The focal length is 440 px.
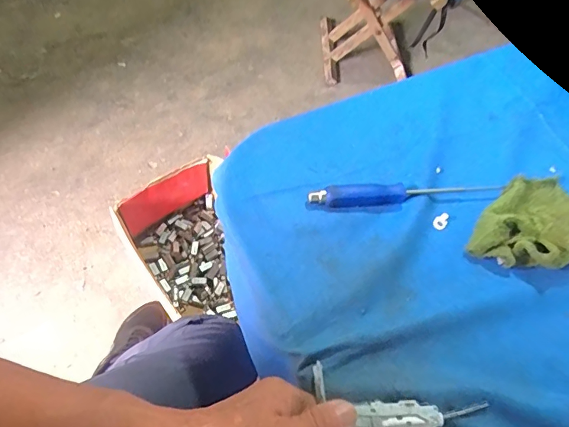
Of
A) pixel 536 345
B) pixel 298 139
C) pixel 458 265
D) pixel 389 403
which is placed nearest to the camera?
pixel 389 403

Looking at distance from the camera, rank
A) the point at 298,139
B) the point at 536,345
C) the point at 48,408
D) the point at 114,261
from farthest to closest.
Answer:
the point at 114,261 → the point at 298,139 → the point at 536,345 → the point at 48,408

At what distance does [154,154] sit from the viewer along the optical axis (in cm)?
121.2

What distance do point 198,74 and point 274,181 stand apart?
108.0 centimetres

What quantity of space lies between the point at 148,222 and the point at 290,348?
0.746 meters

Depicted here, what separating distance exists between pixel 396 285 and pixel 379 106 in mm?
217

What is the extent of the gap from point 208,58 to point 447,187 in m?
1.176

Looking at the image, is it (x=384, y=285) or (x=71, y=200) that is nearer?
(x=384, y=285)

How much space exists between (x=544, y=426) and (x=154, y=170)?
1.062 metres

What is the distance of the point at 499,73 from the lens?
1.809 feet

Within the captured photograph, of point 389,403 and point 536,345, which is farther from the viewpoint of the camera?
point 536,345

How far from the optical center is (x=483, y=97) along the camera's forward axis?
1.749 ft

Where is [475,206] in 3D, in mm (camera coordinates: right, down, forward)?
(181, -7, 446)

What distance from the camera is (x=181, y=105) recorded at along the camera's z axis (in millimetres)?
1307

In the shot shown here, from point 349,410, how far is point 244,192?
0.673 feet

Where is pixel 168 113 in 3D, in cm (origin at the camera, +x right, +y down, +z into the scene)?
(-35.8, -30.6, 129.6)

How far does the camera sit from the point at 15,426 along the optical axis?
0.792 ft

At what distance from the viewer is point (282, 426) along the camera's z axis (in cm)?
28.5

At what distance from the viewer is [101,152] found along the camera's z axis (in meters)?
1.220

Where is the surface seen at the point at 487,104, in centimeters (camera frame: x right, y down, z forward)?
(22.7, -12.4, 52.7)

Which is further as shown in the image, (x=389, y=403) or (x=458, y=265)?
(x=458, y=265)

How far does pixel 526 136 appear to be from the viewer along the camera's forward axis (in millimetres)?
501

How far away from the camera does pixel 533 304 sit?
1.294ft
